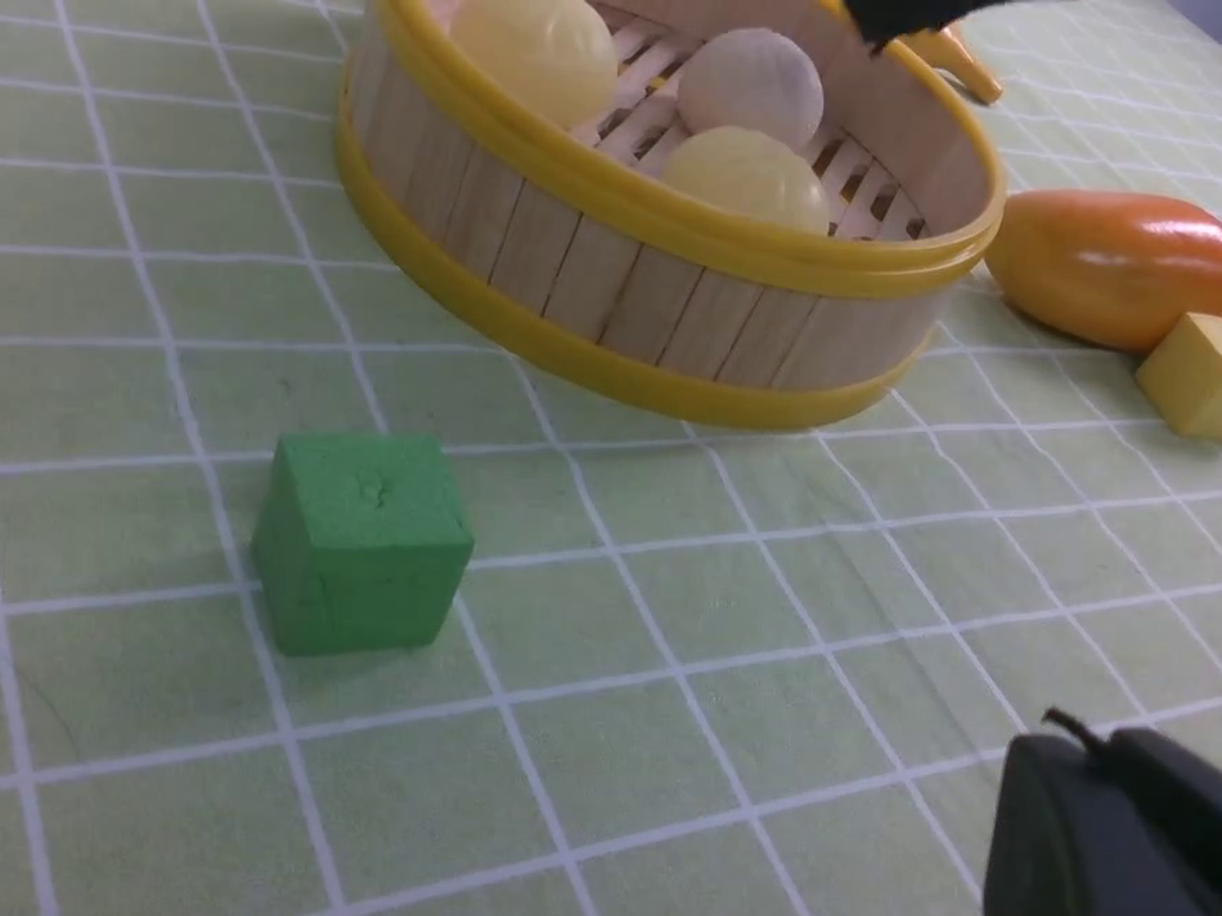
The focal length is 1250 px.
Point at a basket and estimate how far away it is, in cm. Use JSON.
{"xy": [664, 298], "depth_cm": 34.5}
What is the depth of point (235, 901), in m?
0.23
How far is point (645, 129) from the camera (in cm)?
43.5
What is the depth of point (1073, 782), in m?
0.10
